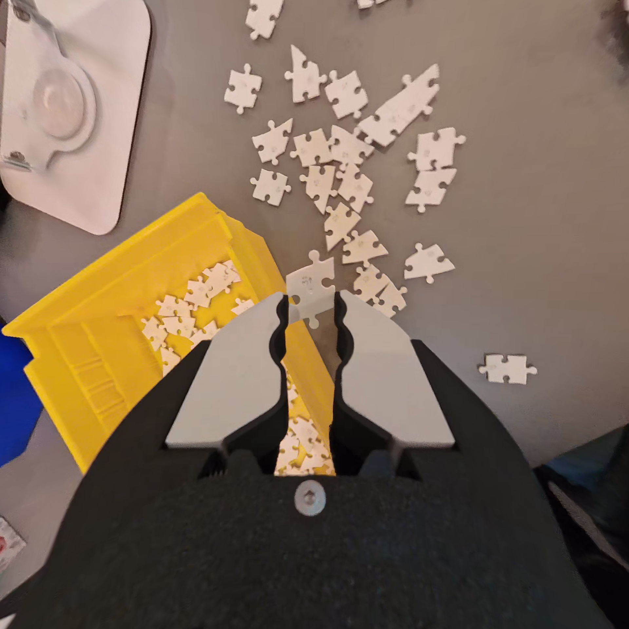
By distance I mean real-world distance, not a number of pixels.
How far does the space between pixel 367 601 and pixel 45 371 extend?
29.6 centimetres

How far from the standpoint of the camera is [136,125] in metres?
0.265

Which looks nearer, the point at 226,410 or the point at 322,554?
the point at 322,554

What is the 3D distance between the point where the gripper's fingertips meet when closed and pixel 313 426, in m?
0.185

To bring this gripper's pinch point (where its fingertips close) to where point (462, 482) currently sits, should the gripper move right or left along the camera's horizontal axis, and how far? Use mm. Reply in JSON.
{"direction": "right", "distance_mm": 32}

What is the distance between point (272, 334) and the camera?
96mm

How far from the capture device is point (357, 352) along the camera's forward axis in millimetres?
88

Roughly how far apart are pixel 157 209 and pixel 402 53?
261 millimetres

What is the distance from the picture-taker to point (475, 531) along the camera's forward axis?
1.76 inches

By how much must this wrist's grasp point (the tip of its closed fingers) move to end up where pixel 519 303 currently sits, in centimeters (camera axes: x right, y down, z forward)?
(17.1, 0.1, 7.6)

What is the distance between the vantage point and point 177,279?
0.261 meters

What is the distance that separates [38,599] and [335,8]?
0.340 meters

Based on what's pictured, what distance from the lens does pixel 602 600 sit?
0.688ft

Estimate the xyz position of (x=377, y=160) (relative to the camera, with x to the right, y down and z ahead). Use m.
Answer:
(0.054, -0.131, 0.223)

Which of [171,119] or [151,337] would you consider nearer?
[171,119]

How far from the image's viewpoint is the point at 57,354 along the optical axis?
0.232m

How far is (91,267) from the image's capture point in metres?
0.181

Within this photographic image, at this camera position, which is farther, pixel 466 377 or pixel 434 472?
pixel 466 377

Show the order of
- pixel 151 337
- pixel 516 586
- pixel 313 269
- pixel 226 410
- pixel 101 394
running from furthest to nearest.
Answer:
pixel 151 337 > pixel 101 394 > pixel 313 269 > pixel 226 410 > pixel 516 586

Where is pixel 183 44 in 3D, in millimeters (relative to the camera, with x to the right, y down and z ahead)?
(-119, -247, 241)

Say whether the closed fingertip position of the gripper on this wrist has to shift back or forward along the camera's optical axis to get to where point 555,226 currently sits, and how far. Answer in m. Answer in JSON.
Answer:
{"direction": "forward", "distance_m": 0.061}

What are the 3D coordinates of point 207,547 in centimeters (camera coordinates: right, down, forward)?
(-1.7, 3.8, 4.3)

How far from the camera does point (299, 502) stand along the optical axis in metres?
0.050

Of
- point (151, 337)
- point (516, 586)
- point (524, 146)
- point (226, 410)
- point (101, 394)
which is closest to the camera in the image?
point (516, 586)

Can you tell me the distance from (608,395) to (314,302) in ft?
0.859

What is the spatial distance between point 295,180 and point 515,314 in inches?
8.76

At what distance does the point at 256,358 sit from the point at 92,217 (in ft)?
1.080
